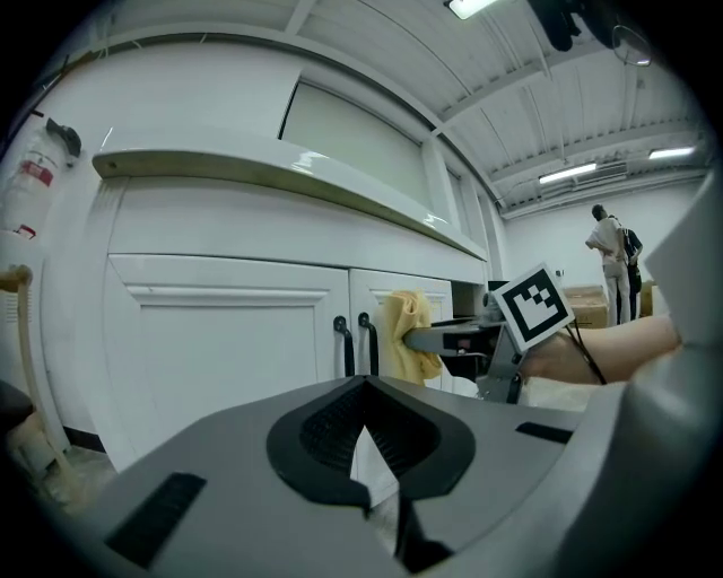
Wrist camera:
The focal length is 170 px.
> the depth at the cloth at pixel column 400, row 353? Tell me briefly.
Somewhere near 22.5 cm.
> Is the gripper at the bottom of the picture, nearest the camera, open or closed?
open
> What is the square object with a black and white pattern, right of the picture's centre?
a printed square marker
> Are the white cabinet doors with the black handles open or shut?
shut
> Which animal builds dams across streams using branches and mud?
The beaver builds dams from branches and mud.
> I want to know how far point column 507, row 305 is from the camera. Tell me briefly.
I'd say 13.0 cm.
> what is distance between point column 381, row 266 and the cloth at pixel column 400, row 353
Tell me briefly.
They're about 13.5 cm apart.
